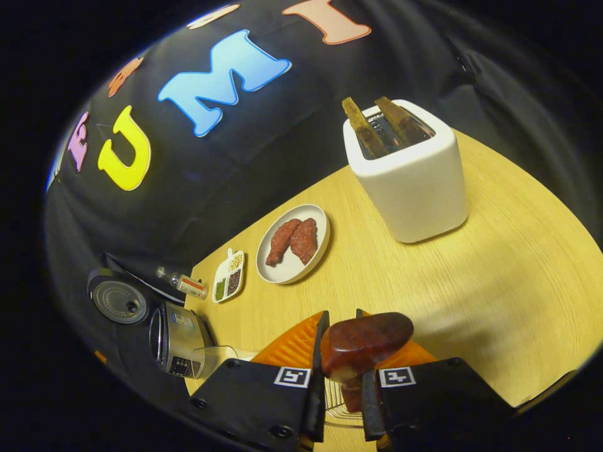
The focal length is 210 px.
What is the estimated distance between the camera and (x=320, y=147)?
0.566 meters

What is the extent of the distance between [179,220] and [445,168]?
864mm

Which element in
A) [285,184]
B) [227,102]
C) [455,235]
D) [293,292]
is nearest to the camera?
[455,235]

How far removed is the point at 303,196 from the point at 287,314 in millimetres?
356

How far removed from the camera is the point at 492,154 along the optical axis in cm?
22.2

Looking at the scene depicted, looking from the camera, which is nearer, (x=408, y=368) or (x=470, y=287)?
(x=408, y=368)

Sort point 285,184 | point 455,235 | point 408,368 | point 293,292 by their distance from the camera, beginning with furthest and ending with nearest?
point 285,184 > point 293,292 > point 455,235 > point 408,368

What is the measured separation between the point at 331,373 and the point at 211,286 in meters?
0.682

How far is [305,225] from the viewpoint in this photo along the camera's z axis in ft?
1.429

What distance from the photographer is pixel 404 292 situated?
8.82 inches

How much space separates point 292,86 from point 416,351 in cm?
64.1

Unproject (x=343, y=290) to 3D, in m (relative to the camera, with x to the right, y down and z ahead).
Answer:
(0.063, 0.115, 0.292)

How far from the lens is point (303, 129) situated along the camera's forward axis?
528 mm

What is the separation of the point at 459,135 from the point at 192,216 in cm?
90.5

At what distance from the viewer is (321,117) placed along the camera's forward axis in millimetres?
504

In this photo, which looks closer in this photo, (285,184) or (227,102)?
(227,102)

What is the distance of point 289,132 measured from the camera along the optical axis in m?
0.534

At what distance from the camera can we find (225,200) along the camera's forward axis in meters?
0.681

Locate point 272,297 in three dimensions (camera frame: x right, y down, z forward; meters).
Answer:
(-0.065, 0.167, 0.394)

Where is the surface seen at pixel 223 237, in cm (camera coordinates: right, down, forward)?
(-32.6, 5.1, 78.7)

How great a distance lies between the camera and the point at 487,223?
187 mm

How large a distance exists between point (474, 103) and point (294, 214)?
2.387ft
